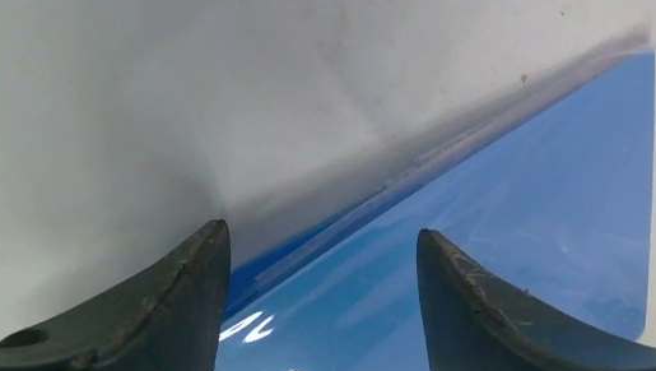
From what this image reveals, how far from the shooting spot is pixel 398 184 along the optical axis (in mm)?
172

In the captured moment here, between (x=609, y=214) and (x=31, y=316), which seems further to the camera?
(x=609, y=214)

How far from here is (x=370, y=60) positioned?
0.154 m

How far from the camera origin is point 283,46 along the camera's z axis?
0.140 metres

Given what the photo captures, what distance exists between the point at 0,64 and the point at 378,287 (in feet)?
0.404

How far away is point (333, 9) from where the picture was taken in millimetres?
143

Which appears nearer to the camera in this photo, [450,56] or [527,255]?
[450,56]

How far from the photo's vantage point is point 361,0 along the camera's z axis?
0.479ft

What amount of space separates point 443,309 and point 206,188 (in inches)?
2.77

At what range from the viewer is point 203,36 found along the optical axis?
0.130m

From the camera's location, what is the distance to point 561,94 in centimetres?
19.6

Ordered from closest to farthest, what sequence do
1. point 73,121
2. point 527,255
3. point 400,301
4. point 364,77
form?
point 73,121
point 364,77
point 400,301
point 527,255

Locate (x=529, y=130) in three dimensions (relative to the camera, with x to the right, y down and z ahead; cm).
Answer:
(7.1, -1.9, 19.2)

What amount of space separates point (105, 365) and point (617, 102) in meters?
0.208

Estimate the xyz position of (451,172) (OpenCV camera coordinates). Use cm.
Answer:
(4.0, -0.4, 17.9)

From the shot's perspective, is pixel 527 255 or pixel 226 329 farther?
pixel 527 255

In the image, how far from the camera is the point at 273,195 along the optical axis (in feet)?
0.510

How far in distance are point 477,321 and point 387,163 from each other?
90 millimetres

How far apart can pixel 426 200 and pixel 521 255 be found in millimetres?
63

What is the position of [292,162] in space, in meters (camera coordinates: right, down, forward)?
(-0.010, -0.006, 0.155)

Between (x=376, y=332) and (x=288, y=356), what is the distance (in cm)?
3.3

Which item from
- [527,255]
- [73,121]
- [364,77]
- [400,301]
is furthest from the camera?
[527,255]

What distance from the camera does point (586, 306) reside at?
0.253 meters
